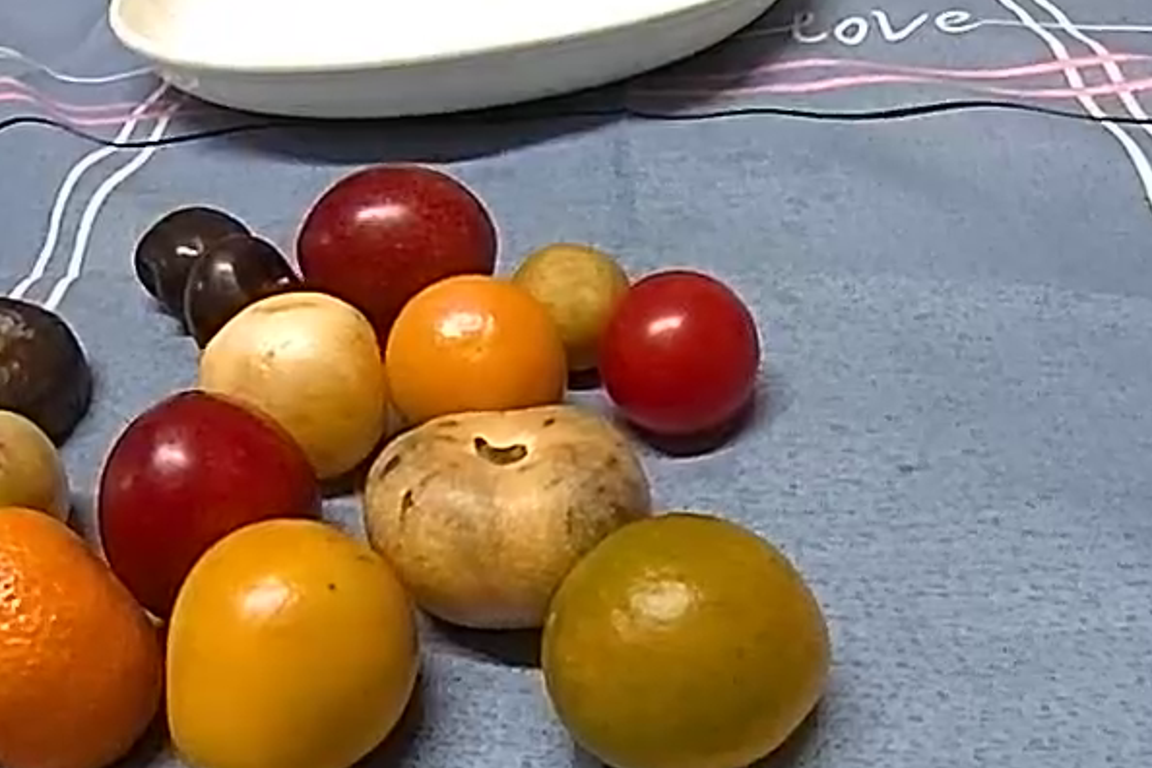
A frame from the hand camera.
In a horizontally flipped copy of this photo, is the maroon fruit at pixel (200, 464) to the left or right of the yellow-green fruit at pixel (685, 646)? right
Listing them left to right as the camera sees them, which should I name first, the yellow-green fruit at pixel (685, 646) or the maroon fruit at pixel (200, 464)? the maroon fruit
